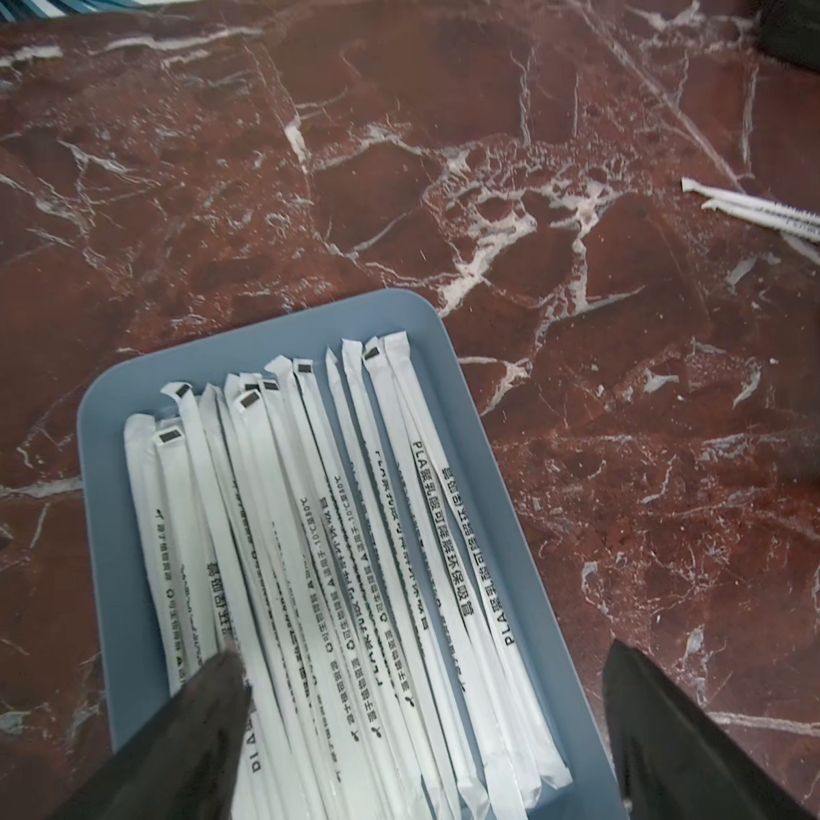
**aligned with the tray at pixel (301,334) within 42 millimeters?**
No.

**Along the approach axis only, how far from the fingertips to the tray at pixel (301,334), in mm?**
Still 183 millimeters.

